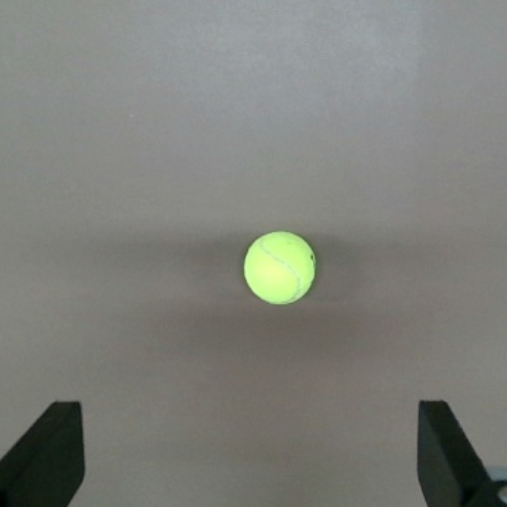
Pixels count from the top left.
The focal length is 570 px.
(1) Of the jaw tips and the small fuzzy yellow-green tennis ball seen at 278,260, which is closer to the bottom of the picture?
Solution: the jaw tips
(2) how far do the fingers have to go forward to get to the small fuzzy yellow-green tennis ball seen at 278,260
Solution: 30.3 cm
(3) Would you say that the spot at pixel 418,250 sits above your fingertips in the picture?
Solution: yes
